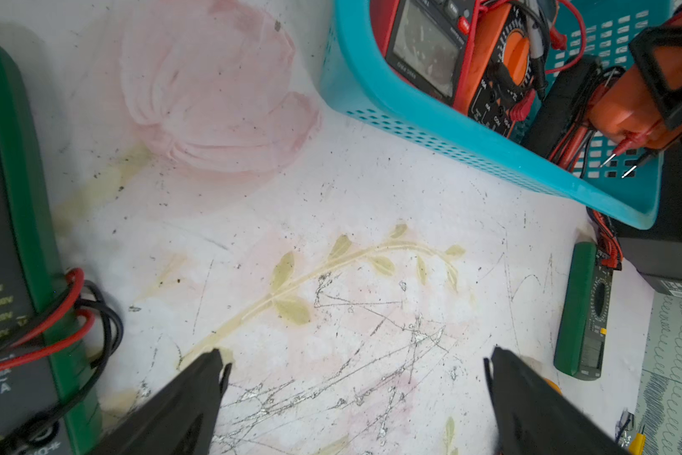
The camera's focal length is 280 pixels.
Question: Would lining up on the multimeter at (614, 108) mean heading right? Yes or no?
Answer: yes

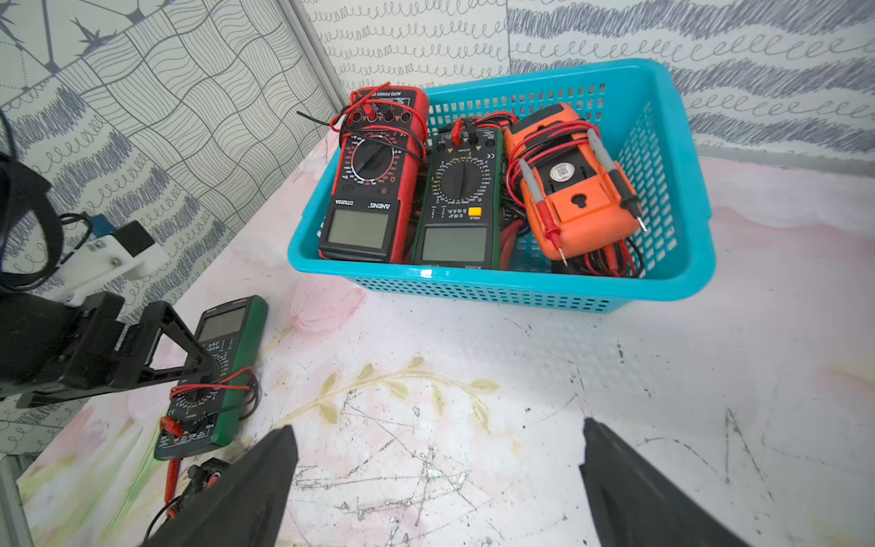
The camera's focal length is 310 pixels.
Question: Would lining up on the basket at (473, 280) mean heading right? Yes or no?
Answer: yes

